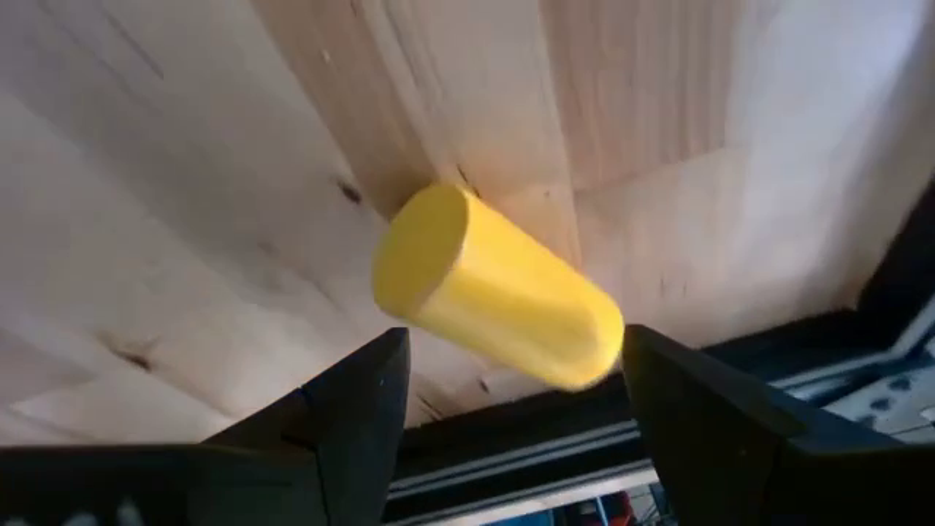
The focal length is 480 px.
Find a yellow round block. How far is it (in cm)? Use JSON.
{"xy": [497, 304], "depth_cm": 9.8}
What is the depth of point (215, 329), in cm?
13.3
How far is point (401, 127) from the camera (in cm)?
9.5
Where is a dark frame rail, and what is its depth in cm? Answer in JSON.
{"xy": [586, 468], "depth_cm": 19.2}
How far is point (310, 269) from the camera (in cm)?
12.1
